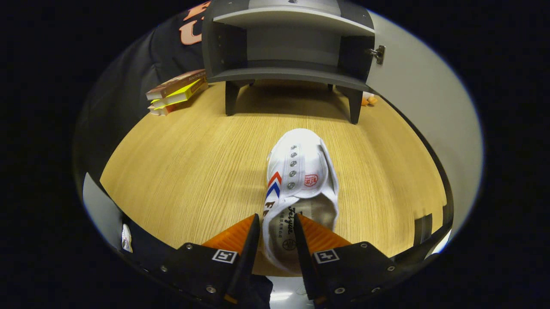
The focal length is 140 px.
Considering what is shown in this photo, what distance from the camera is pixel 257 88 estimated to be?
1.324ft

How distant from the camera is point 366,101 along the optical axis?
1.209 feet

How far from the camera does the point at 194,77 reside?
337mm

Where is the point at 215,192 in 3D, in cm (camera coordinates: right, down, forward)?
(-8.6, 5.1, 17.3)

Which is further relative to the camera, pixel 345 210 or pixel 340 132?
pixel 340 132

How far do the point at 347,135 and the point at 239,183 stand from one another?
23.0 centimetres

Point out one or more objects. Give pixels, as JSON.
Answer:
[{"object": "white canvas shoe", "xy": [300, 180]}]

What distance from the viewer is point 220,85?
0.455 meters

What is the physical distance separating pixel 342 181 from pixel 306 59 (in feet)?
1.513

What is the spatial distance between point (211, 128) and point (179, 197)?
0.562 feet

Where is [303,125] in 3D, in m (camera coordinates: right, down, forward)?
(0.049, -0.079, 0.271)

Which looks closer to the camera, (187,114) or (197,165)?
(197,165)

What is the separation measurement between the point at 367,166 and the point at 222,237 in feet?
0.798

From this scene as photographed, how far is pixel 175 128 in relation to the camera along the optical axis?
267 millimetres

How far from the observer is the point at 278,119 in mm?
281

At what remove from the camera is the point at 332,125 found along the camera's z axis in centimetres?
28.0

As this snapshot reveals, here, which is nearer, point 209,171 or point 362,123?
point 209,171

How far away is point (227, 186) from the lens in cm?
18.0
